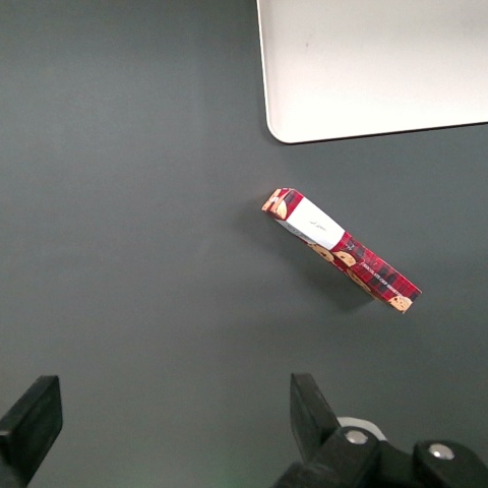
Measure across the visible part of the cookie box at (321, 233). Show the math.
True span ≈ 23.8 cm
Edges: (272, 194), (410, 304)
Span in the image = sqrt((410 - 272)^2 + (304 - 194)^2) = 176 px
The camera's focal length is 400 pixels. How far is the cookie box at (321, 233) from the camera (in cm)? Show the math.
Distance from the camera = focal length * true span / span in the image = 400 * 23.8 / 176 = 54.1 cm
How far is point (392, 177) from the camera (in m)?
0.59
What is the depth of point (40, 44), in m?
0.55
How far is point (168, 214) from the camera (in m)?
0.59
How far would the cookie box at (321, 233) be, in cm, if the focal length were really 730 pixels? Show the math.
Distance from the camera = focal length * true span / span in the image = 730 * 23.8 / 176 = 98.7 cm
